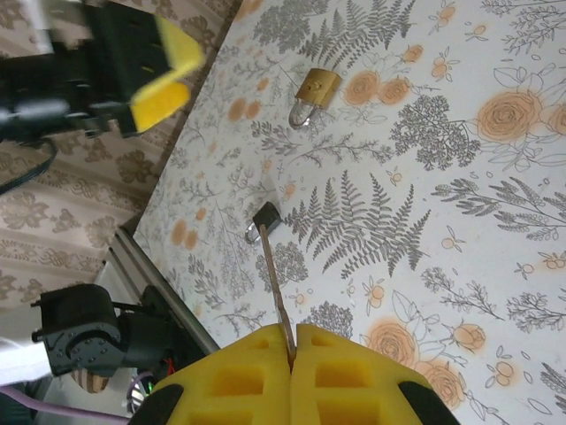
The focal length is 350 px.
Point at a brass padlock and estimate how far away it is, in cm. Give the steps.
Pixel: (317, 90)
Opposite edges: (296, 128), (328, 71)
Size in the image = √((328 − 296)² + (128 − 71)²) = 65 px
Actual size ≈ 7.1 cm
Depth = focal length × actual size / size in the image = 350 × 7.1 / 65 = 38.2 cm
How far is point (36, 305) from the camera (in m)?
0.36
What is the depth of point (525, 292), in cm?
21.5
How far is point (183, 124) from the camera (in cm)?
69.9
